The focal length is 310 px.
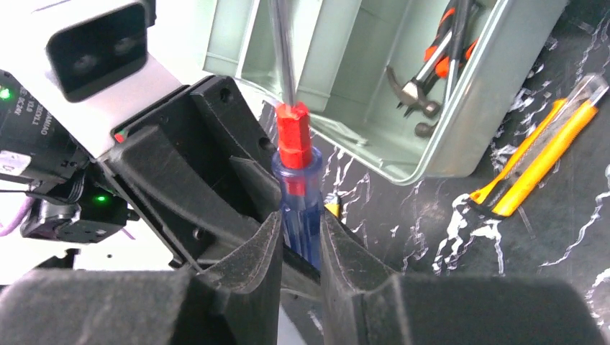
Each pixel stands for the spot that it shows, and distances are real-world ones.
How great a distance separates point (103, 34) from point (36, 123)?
0.079m

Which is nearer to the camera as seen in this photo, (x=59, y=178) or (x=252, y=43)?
(x=59, y=178)

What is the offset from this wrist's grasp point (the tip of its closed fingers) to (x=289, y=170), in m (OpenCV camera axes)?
(0.002, -0.020, -0.027)

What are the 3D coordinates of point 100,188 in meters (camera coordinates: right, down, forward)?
(-0.157, 0.010, 0.236)

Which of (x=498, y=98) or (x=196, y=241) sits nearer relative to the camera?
(x=196, y=241)

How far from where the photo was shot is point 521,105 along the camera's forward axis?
29.5 centimetres

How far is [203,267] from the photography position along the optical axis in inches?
6.75

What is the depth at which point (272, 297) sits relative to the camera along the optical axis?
0.079 m

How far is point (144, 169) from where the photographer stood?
132mm

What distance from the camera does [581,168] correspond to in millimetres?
253

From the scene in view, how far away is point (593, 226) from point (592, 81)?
0.115 m

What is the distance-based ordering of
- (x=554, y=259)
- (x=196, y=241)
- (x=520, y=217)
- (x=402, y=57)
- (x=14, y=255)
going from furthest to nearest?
(x=402, y=57), (x=14, y=255), (x=520, y=217), (x=554, y=259), (x=196, y=241)

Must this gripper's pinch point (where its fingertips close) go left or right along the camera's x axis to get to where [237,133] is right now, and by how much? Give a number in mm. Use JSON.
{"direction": "left", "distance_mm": 27}

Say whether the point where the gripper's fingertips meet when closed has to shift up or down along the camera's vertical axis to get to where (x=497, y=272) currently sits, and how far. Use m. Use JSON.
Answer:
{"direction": "down", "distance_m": 0.075}

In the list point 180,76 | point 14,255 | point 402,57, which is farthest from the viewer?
point 180,76

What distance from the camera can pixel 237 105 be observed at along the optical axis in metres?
0.165

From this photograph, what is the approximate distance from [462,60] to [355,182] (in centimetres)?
21.6

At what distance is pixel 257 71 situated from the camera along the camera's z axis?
1.473 ft

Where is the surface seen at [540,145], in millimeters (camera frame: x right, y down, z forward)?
(202, -26, 265)

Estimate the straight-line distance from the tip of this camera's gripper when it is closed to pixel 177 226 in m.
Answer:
0.057

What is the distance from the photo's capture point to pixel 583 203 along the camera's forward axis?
0.250 metres

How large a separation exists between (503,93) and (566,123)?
5.3 centimetres

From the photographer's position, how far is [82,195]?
0.737 feet

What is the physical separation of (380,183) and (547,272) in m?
0.209

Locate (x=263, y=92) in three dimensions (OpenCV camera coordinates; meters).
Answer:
(-0.053, -0.105, 0.392)

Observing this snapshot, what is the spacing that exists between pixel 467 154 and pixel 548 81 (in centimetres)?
9.4
